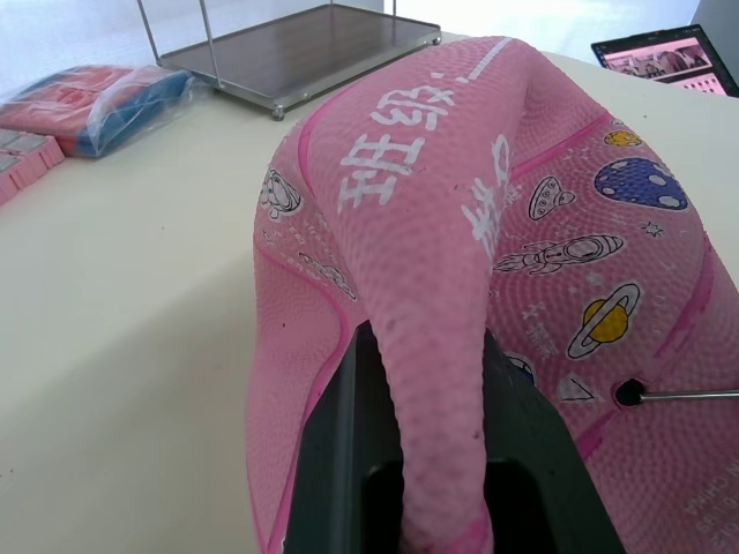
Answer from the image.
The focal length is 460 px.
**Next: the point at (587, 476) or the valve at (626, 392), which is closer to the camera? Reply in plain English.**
The point at (587, 476), it seems.

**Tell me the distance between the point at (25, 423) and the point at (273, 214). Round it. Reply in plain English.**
Around 6 inches.

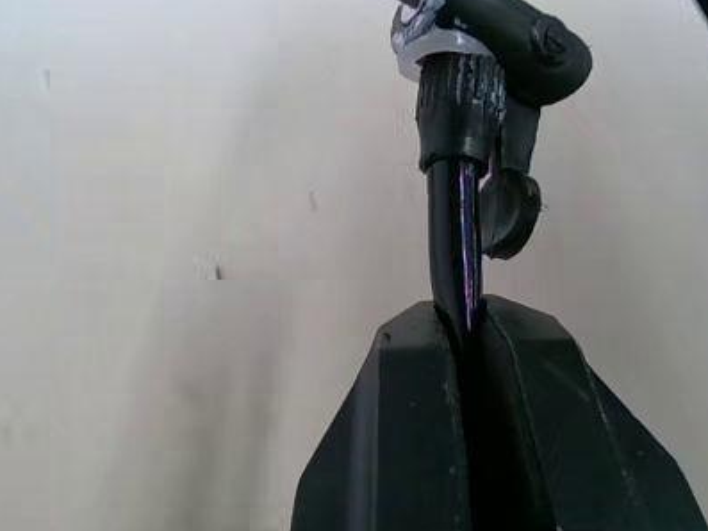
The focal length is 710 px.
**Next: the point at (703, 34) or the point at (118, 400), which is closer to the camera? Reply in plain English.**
The point at (118, 400), it seems.

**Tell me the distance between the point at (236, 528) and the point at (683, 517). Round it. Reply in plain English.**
Around 4 inches.

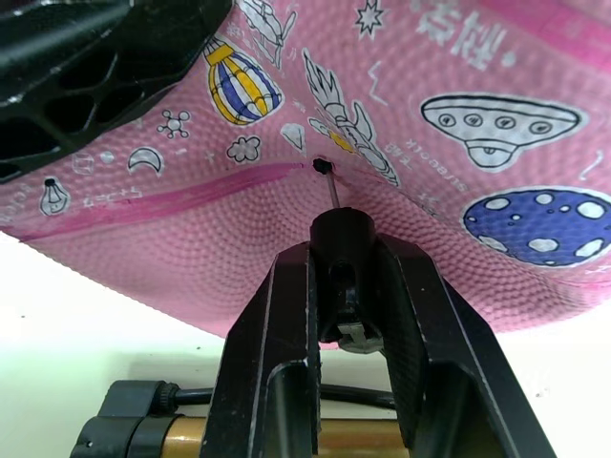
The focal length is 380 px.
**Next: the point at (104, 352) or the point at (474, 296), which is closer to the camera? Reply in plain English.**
The point at (474, 296), it seems.

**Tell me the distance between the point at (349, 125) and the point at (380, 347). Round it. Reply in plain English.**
Around 2 inches.

